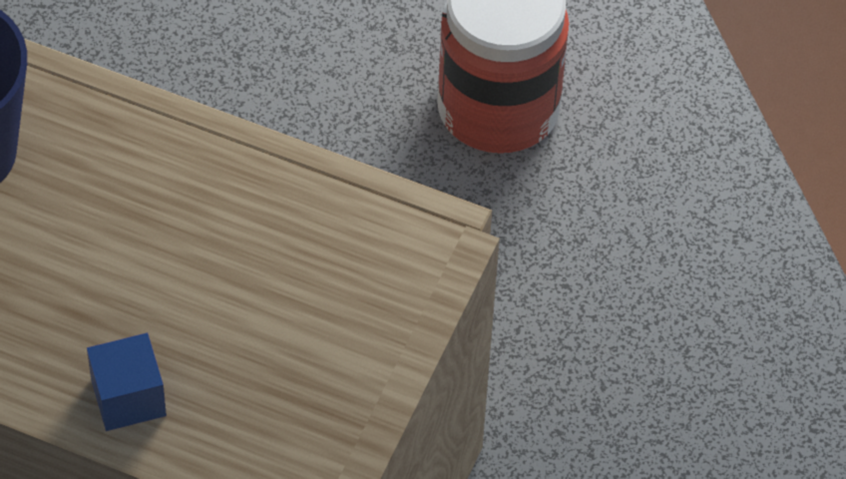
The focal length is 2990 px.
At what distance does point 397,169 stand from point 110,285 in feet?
1.08

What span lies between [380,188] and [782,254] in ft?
1.07

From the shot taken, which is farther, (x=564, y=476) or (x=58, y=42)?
(x=58, y=42)

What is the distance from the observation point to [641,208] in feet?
5.63

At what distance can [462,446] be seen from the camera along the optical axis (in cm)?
156.5

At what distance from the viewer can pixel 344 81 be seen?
176.1cm

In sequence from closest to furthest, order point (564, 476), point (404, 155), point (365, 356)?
point (365, 356), point (564, 476), point (404, 155)

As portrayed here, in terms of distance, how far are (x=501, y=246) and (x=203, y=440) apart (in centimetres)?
35.5

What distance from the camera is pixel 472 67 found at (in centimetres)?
166.7

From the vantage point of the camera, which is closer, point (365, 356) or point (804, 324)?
point (365, 356)

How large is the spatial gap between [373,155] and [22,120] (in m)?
0.30

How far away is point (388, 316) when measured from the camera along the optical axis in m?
1.43

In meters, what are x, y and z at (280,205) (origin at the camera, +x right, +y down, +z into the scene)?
(-0.070, -0.017, 1.462)

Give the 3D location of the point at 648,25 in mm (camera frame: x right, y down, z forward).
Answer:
(135, -128, 1789)

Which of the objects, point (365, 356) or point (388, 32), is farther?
point (388, 32)

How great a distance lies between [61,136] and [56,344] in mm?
121

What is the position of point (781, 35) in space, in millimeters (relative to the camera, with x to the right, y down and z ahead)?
(326, -186, 2716)

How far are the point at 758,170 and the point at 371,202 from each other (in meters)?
0.35

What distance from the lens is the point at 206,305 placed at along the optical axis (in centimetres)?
142.9

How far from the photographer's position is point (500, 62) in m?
1.66

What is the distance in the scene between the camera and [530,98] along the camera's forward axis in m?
1.69

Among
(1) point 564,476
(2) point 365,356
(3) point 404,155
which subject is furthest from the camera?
(3) point 404,155

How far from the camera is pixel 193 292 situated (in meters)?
1.43
